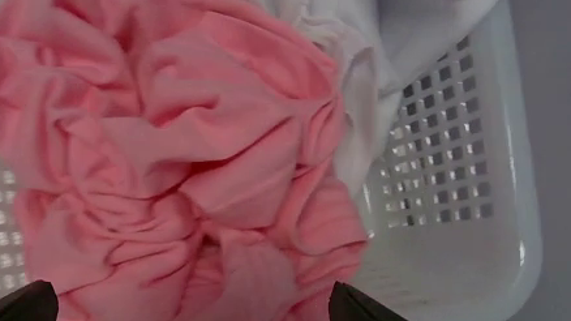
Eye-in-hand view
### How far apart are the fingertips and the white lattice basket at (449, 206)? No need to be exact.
18 cm

